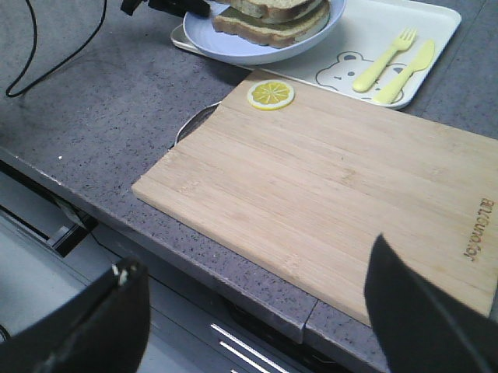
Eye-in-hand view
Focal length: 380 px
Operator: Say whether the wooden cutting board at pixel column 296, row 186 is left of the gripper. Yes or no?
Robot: no
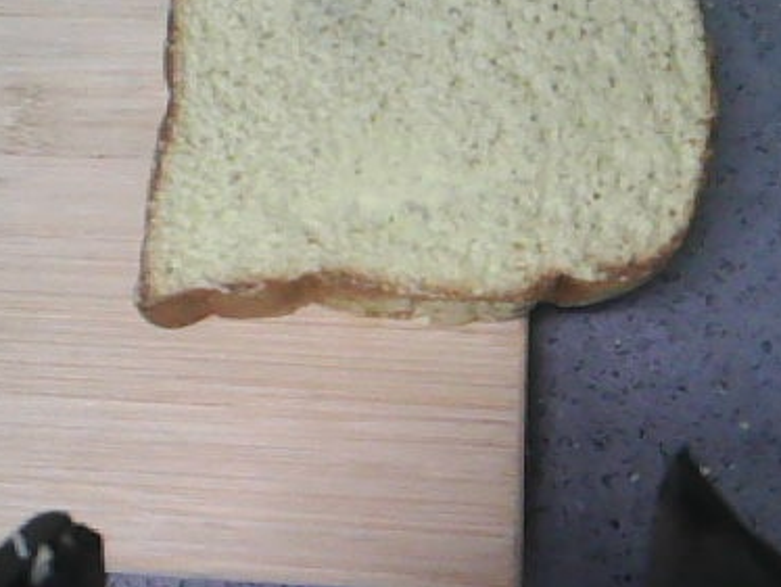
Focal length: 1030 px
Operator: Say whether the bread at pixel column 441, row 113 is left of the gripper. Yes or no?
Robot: no
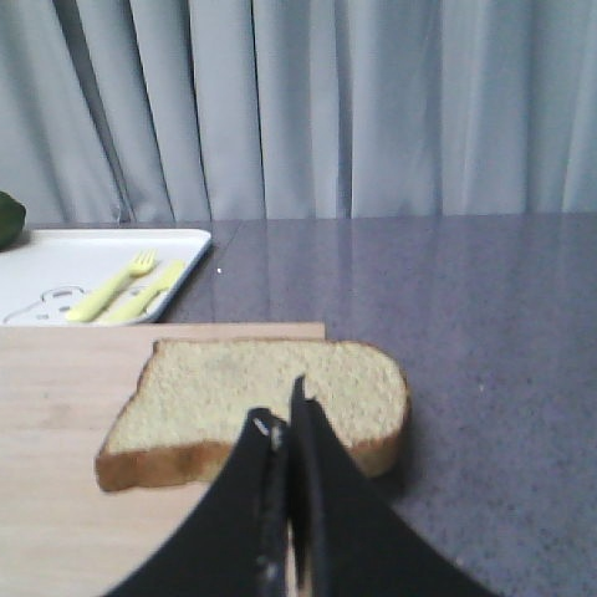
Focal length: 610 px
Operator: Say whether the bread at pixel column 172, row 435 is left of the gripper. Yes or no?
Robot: yes
